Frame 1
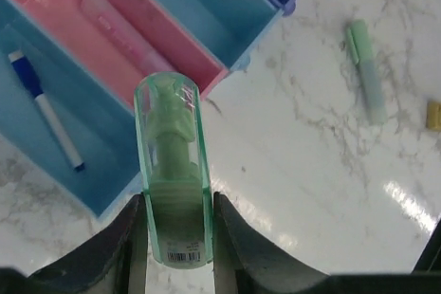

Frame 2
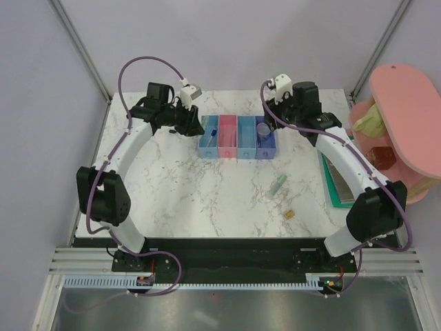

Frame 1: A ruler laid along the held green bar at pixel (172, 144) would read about 77 mm.
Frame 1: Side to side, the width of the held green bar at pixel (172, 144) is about 24 mm.
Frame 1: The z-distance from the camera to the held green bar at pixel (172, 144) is 129 mm.
